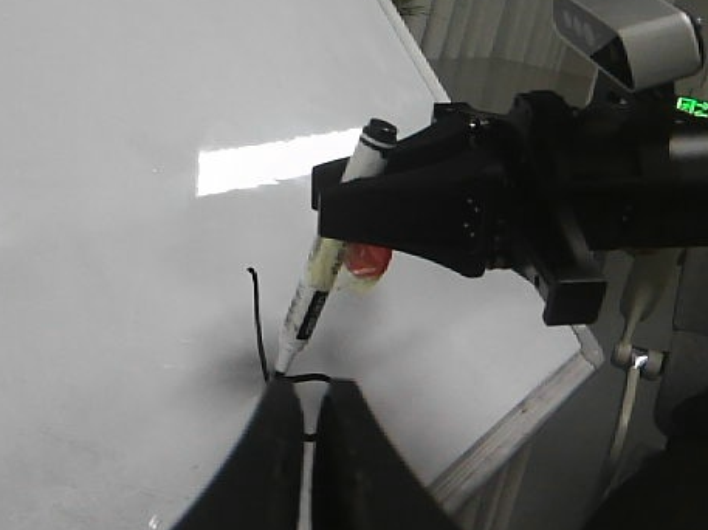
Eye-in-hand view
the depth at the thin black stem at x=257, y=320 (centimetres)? About 36.9 centimetres from the camera.
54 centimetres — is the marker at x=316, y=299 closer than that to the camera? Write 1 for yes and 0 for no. 1
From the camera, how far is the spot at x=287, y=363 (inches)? Approximately 14.6 inches.
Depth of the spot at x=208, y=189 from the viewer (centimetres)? That's 38.1 centimetres.
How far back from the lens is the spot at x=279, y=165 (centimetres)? The camera is 43.3 centimetres from the spot at x=279, y=165.
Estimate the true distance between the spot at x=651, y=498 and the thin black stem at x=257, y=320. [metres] 0.835 metres
